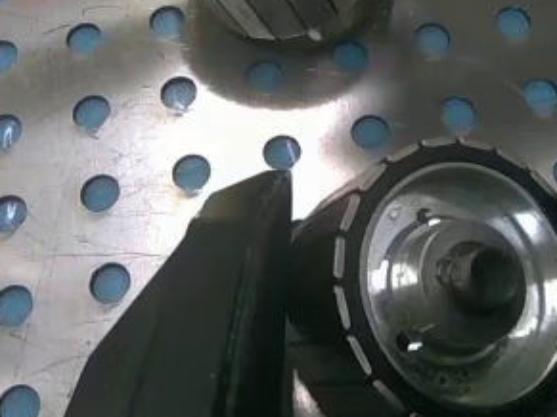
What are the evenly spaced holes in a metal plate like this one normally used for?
Bolting things down

Depth reading at the point at pixel <467, 285>? Report lengths in cm. Number only.
8.7

Tell me the distance from the viewpoint to the surface at <230, 343>. Report lengths in cm. Number only.
7.3

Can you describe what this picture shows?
A close-up of a shiny, scratched metal plate full of round holes, with a dark angular piece in front and a round black-rimmed object with a silvery, hollow inside on the right.

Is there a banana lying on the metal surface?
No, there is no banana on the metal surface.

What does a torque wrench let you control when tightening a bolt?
How tight it gets

